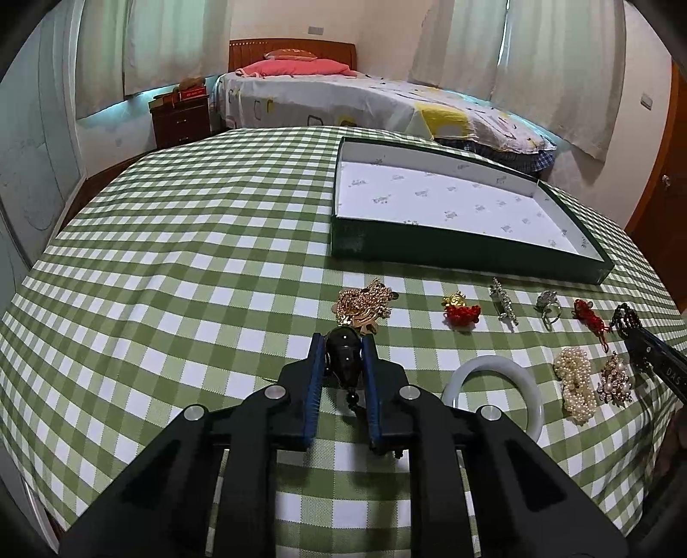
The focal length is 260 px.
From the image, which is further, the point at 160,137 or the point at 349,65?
the point at 349,65

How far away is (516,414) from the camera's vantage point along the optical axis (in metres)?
0.116

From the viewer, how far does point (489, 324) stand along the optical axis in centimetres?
16.3

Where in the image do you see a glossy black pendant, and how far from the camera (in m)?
(345, 356), 0.108 m

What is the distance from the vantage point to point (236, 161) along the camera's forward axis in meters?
0.328

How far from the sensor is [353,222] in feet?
0.579

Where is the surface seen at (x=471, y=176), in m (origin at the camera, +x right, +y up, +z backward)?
(0.192, 0.152, -0.345)

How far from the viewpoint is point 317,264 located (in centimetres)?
19.1

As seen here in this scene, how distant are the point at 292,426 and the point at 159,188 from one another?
1.123ft

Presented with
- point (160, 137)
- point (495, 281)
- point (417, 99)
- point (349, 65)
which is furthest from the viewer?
point (349, 65)

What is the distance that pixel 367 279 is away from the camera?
18.4 cm

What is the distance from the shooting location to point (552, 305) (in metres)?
0.180

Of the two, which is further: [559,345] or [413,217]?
[413,217]

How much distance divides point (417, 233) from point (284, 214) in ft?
0.400

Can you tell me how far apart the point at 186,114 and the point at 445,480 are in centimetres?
220.4

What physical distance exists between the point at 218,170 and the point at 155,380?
0.930ft

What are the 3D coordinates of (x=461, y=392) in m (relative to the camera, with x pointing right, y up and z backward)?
(0.066, -0.065, -0.128)

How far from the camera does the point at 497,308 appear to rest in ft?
0.572

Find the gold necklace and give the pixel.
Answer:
(364, 304)
